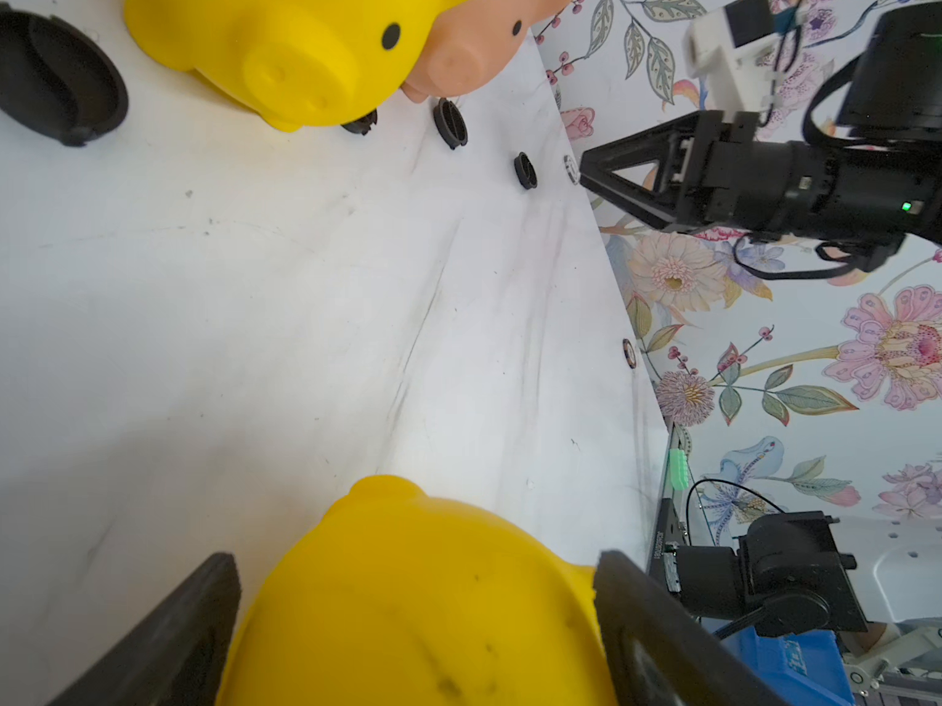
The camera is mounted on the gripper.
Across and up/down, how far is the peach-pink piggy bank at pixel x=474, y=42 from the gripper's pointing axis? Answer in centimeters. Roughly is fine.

right by 3 and up by 12

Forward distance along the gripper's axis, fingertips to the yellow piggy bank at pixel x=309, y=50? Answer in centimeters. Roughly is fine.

8

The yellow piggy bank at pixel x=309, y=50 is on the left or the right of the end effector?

left

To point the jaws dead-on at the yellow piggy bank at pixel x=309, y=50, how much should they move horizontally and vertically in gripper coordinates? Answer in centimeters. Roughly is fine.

left by 3 and up by 10

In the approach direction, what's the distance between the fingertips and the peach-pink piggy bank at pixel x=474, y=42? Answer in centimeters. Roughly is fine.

20

